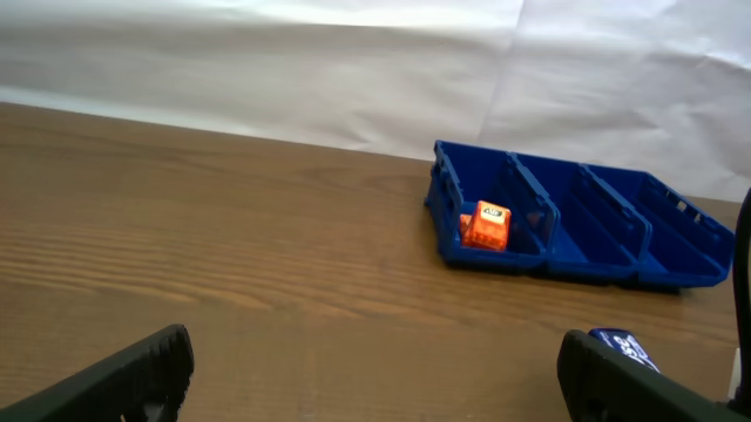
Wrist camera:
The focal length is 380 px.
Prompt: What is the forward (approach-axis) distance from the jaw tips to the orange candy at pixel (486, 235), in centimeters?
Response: 27.1 centimeters

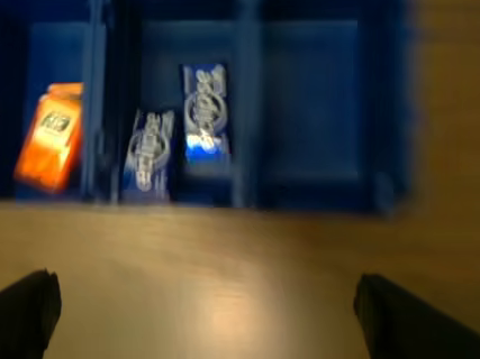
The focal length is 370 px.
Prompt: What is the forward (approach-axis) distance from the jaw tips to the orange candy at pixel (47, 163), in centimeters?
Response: 16.1 centimeters

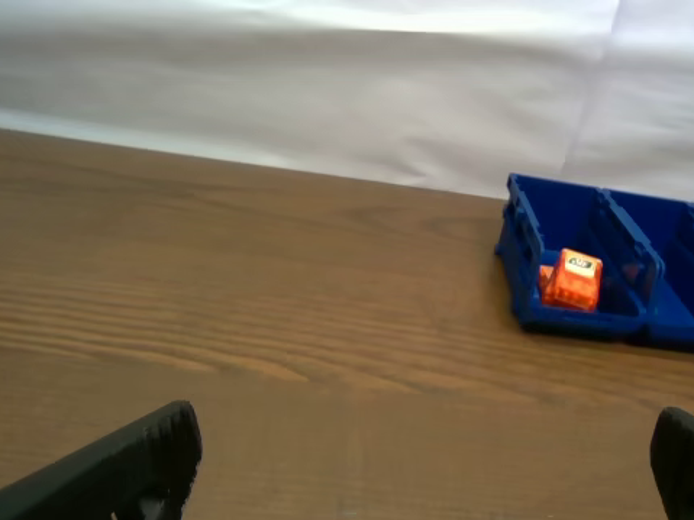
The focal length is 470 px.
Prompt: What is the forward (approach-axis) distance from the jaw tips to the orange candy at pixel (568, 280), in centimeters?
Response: 27.9 centimeters

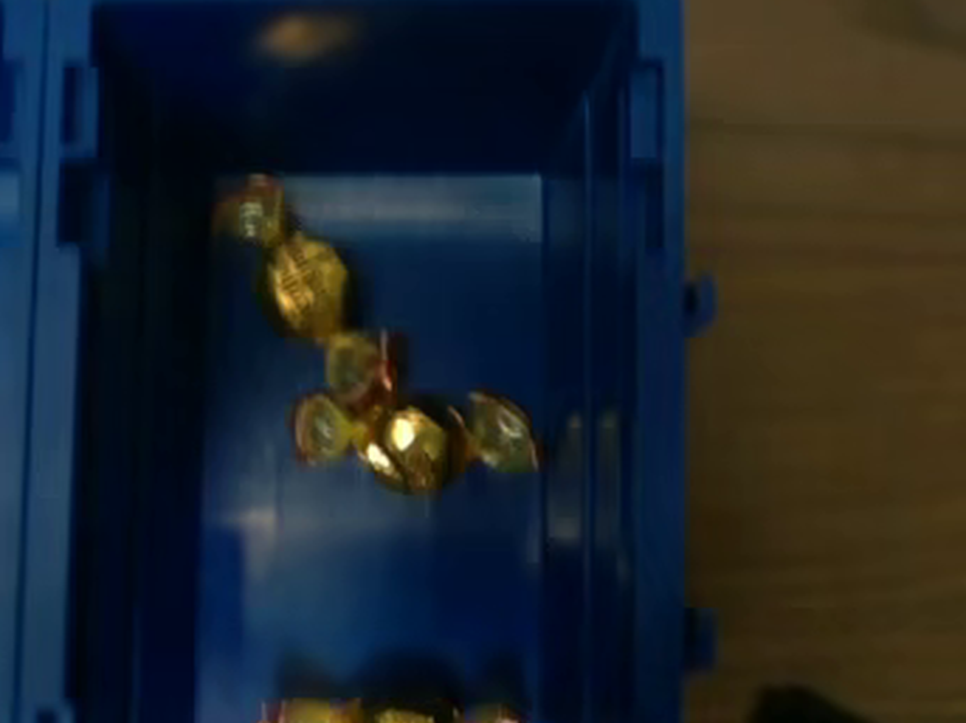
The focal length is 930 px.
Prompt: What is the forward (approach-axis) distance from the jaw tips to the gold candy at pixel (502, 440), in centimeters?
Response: 11.2 centimeters

